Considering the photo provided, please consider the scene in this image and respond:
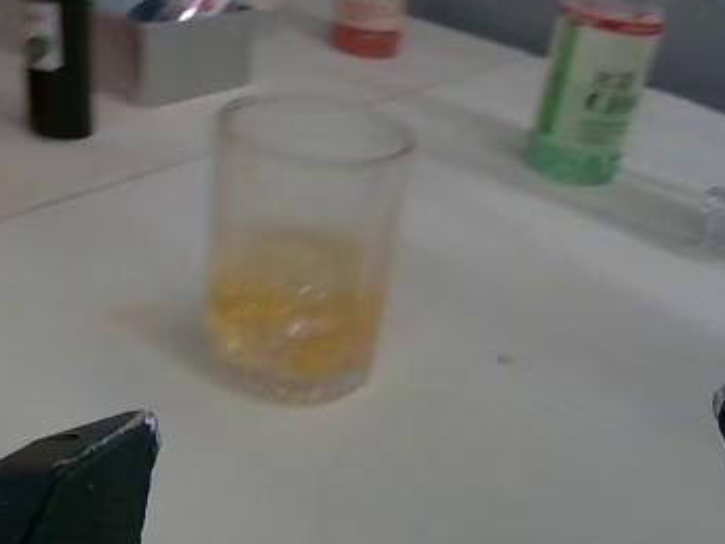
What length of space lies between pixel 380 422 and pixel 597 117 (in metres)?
0.308

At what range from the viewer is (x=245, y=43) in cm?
58.7

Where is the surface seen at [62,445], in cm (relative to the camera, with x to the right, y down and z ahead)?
(-3.0, 1.8, 8.2)

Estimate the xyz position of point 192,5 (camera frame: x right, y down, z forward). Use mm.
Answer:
(-110, -172, 555)

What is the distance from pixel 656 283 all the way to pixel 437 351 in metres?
0.155

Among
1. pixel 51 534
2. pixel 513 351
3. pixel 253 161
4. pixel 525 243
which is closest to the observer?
pixel 51 534

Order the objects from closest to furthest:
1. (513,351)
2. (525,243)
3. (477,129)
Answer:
(513,351), (525,243), (477,129)

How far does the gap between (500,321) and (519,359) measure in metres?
0.029

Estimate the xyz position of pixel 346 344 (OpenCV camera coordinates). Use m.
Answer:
(-0.006, 0.026, 0.294)

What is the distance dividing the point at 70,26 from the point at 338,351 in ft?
0.860

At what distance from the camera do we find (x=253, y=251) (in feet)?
0.918

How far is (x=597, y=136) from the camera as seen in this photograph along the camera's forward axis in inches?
20.87

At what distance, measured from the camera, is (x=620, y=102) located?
526 mm

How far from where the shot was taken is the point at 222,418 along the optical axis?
11.19 inches

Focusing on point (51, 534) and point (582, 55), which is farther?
point (582, 55)

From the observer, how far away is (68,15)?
17.47 inches

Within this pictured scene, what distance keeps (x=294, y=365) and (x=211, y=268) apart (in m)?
0.045

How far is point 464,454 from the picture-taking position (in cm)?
28.5

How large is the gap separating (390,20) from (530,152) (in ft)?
0.723

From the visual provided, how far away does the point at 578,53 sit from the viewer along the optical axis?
517 mm

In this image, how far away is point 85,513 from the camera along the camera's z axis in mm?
76

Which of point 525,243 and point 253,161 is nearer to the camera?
point 253,161

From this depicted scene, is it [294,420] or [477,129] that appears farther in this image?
[477,129]
